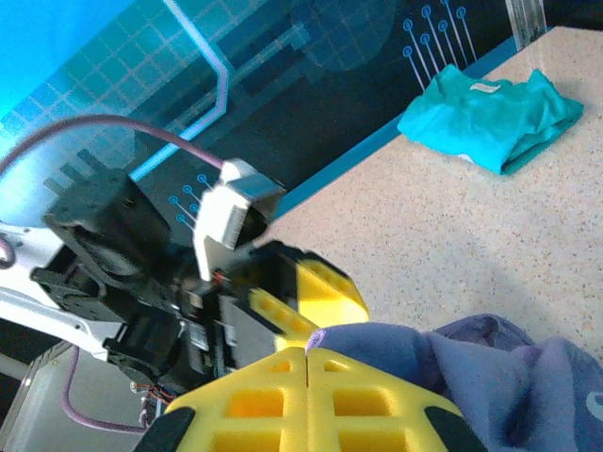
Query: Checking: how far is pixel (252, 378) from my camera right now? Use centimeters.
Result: 7.4cm
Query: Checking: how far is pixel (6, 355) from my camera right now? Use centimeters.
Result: 172.1cm
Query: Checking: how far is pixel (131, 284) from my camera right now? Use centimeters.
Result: 27.6cm
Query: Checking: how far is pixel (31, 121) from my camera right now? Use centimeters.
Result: 59.4cm
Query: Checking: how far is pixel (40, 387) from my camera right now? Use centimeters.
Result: 79.1cm
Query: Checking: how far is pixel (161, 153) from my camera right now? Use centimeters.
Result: 66.8cm
